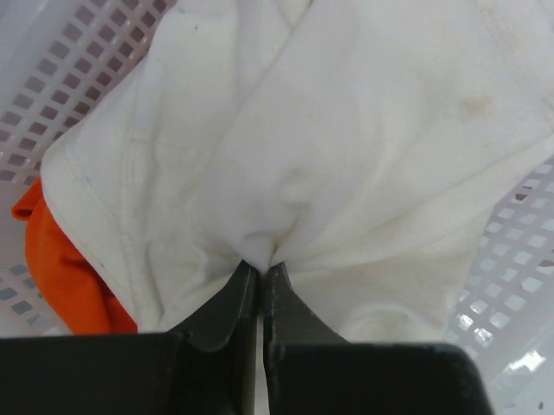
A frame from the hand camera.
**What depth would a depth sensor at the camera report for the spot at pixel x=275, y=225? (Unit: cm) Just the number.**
13.7

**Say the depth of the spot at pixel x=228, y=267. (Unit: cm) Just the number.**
14.6

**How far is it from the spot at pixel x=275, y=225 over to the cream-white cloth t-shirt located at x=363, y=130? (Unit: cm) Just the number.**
5.3

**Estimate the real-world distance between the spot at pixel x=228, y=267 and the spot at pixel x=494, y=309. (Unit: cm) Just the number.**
12.1

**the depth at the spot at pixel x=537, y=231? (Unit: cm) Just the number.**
15.8

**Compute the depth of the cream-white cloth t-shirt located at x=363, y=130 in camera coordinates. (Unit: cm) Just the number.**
13.9

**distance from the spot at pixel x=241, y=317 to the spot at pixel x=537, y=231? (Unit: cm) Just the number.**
15.2

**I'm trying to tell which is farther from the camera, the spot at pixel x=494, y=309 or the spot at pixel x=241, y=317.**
spot at pixel x=494, y=309

